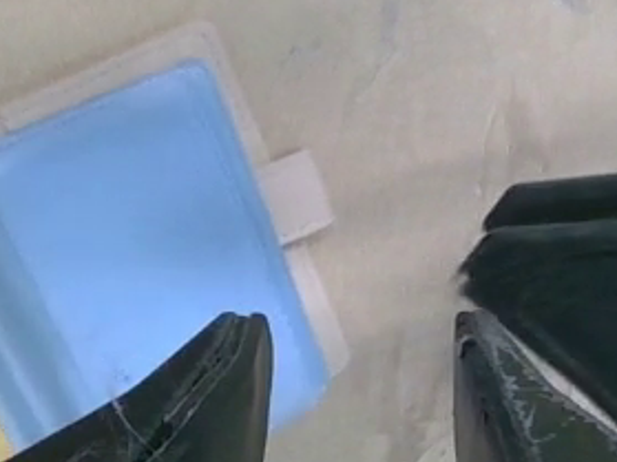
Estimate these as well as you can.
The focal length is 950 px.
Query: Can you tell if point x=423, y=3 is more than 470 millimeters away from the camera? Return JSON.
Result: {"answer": false}
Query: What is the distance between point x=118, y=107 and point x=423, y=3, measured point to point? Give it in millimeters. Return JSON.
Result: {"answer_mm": 111}
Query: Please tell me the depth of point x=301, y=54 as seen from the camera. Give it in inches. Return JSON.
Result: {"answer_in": 10.3}
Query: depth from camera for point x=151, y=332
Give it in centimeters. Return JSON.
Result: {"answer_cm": 22.9}
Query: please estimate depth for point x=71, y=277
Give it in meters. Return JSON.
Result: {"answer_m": 0.220}
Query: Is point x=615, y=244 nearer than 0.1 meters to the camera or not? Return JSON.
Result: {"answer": false}
